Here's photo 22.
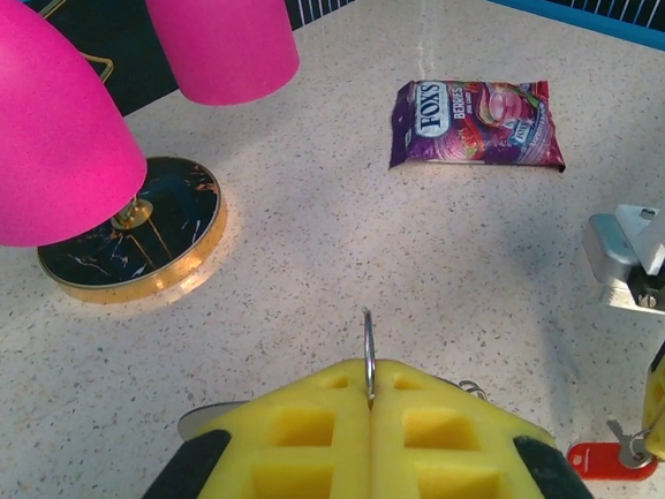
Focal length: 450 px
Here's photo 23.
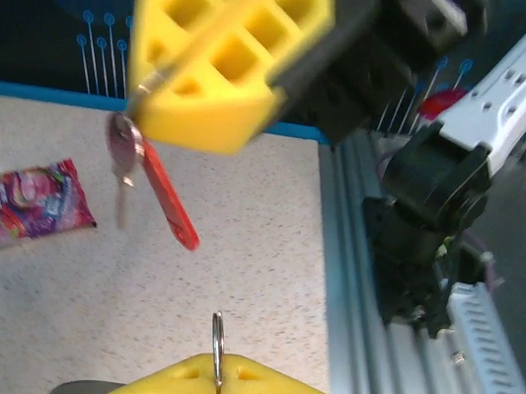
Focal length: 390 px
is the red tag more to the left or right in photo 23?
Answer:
left
